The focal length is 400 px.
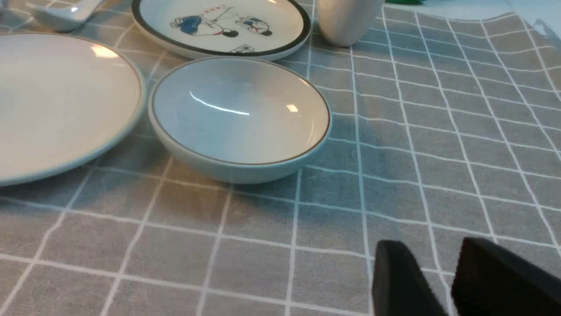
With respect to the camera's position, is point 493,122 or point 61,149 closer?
point 61,149

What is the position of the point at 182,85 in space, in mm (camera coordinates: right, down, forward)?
(-83, -62, 311)

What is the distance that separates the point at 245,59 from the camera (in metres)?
0.334

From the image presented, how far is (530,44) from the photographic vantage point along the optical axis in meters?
0.531

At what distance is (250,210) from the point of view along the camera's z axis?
279mm

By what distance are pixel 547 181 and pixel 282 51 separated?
273 mm

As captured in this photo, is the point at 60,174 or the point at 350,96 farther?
the point at 350,96

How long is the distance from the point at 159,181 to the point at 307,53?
24.4 centimetres

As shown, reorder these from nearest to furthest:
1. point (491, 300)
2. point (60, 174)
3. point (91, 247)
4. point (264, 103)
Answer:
point (491, 300), point (91, 247), point (60, 174), point (264, 103)

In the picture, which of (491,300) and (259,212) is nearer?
(491,300)

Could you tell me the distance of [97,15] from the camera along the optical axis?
43.7 centimetres

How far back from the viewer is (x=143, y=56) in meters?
0.394

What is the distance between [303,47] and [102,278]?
0.330m

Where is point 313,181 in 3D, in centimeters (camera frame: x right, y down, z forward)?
(1.9, 1.3, 30.8)

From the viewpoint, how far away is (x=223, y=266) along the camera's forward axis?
244 millimetres

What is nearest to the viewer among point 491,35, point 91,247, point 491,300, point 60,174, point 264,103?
point 491,300

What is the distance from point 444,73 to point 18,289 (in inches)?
17.68

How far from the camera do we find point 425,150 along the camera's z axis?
358 mm

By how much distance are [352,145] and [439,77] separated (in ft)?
0.595

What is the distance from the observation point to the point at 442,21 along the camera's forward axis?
571mm

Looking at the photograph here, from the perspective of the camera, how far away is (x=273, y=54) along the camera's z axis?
0.397 m

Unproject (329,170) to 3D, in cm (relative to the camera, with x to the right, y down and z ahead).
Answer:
(3.3, 0.4, 32.1)

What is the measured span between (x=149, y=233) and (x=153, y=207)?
2.1cm
